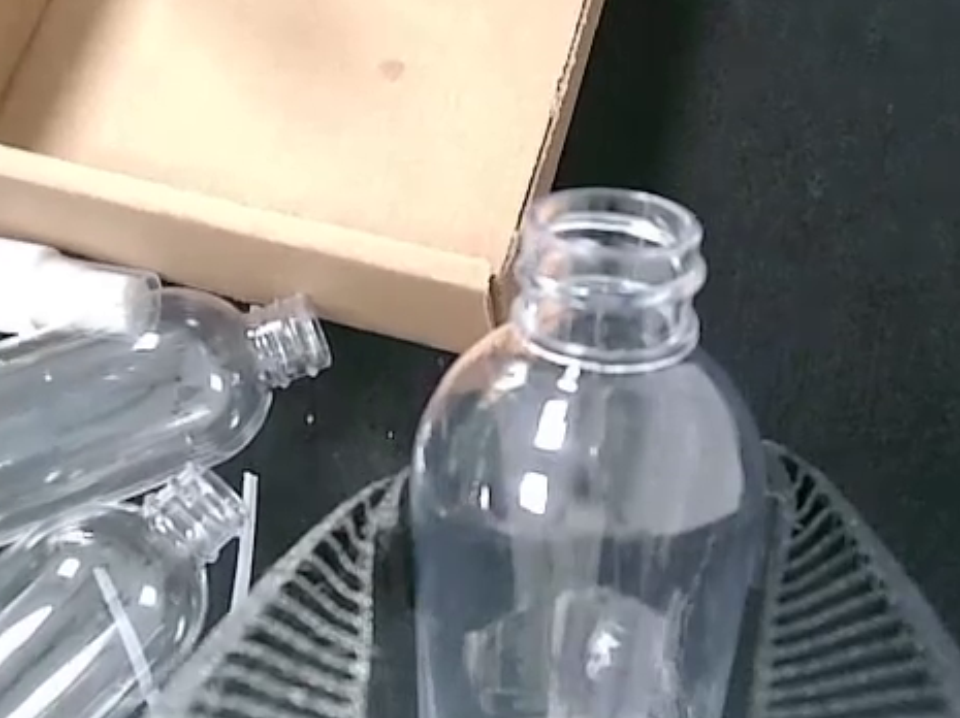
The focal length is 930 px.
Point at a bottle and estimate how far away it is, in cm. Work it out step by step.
Position in the image: (56, 421)
Opposite edges: (84, 333), (144, 489)
Size in the image = √((144 - 84)² + (489 - 333)²) = 167 px
True size ≈ 4.1 cm
Depth = focal length · true size / size in the image = 930 · 4.1 / 167 = 22.8 cm
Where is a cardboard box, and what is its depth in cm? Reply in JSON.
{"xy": [310, 93], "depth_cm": 26.3}
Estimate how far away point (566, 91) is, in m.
0.215
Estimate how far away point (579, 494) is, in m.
0.113
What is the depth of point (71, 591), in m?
0.197
